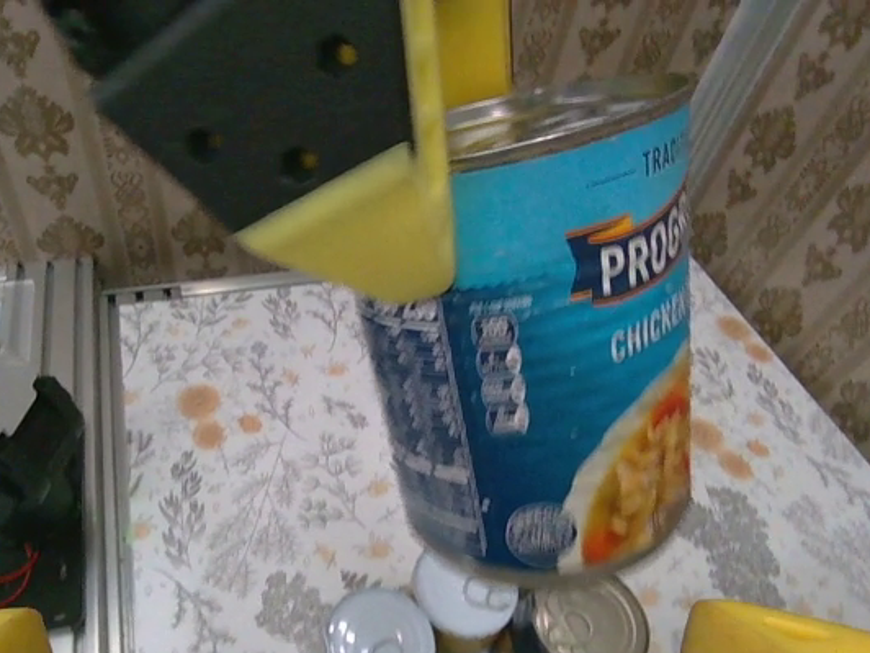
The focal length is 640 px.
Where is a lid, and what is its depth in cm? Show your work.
Pixel: (378, 634)
Endpoints: (326, 645), (434, 645)
Apparent size = 434 - 326 = 108 px
Physical size: about 7.1 cm
Distance from the camera = focal length * physical size / apparent size = 640 * 7.1 / 108 = 42.1 cm
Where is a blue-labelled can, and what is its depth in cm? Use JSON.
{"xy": [535, 383], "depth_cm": 13.6}
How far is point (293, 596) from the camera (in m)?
0.495
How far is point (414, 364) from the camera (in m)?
0.145
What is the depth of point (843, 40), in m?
0.620
